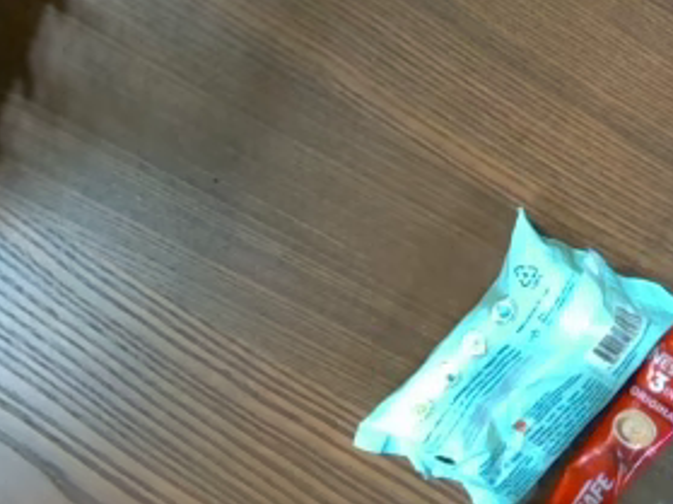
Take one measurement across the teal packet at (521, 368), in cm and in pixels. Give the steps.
Actual size ≈ 11.9 cm
Edges: (442, 476), (601, 261)
Size in the image = √((601 - 442)² + (476 - 261)²) = 267 px
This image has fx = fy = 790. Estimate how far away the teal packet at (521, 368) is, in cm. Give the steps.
Depth = focal length · actual size / size in the image = 790 · 11.9 / 267 = 35.2 cm
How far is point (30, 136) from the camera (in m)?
0.35
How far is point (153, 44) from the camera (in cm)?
33.5
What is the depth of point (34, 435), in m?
0.38
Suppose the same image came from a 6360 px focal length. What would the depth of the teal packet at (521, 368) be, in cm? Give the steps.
Depth = focal length · actual size / size in the image = 6360 · 11.9 / 267 = 283.5 cm
